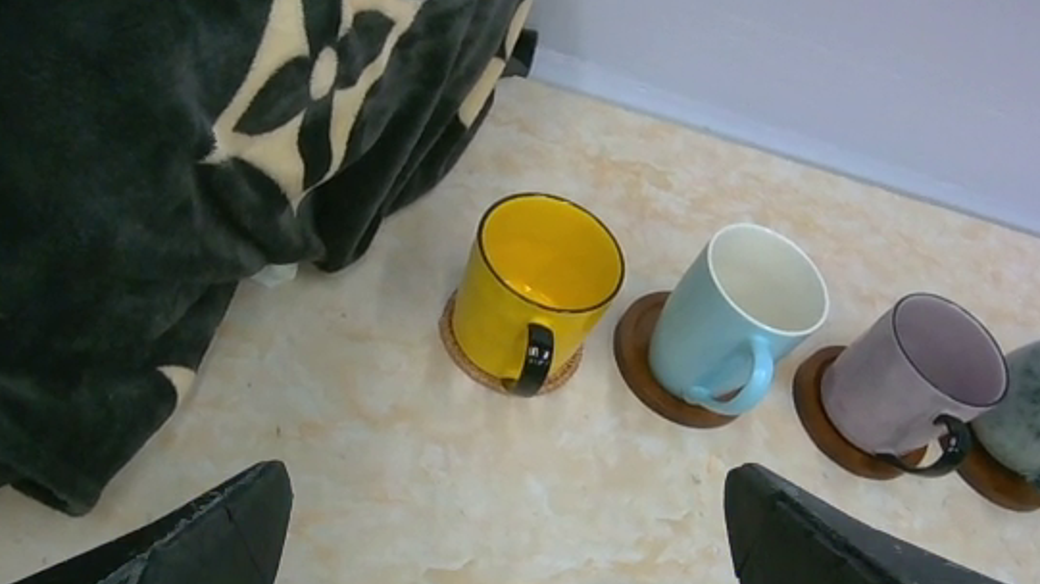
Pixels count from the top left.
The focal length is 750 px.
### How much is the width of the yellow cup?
My estimate is 79 mm.

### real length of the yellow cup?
Approximately 114 mm.

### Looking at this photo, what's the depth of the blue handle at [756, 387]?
Close to 413 mm.

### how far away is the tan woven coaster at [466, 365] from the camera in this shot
Depth: 476 mm.

